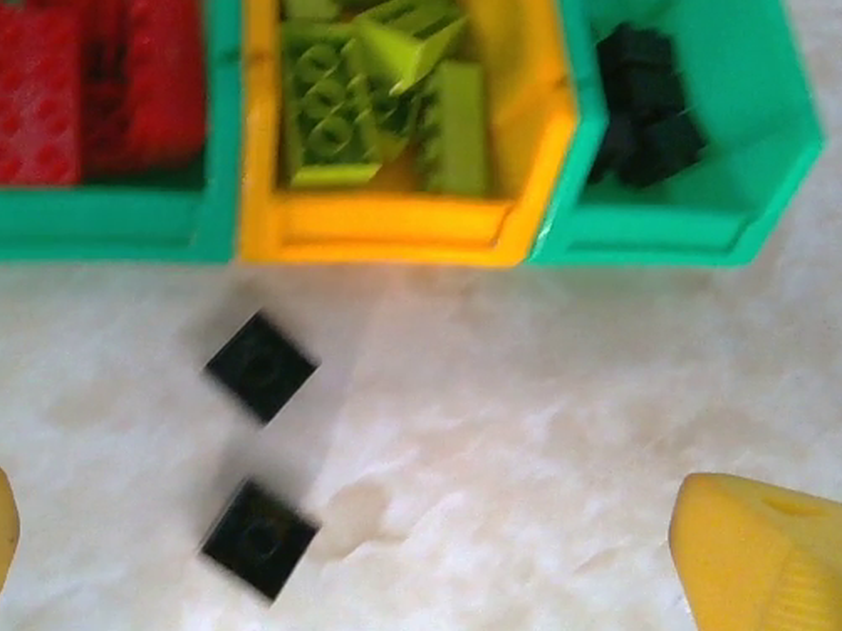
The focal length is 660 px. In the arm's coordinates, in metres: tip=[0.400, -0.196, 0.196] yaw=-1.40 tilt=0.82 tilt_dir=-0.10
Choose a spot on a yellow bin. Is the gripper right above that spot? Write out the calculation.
Yellow bin: at (517, 57)
Spot straight below the gripper: (212, 492)
Error right in the image ≈ 0.103 m
Error up in the image ≈ 0.169 m
Image right, in the arm's axes = (cos(yaw), sin(yaw)) = (cos(-1.40), sin(-1.40)) = (0.170, -0.985)
Image up, in the arm's axes = (-sin(yaw), cos(yaw)) = (0.985, 0.170)
Move = error right × image right + error up × image up = 0.103 × (0.170, -0.985) + 0.169 × (0.985, 0.170) = (0.184, -0.073) m
Goal = tip + move = (0.400, -0.196) + (0.184, -0.073) = (0.584, -0.269) m
Length of the move = √(0.184² + (-0.073)²) = 0.198 m
Lined up (within 0.02 m)? 0.198 ≥ 0.02, so no
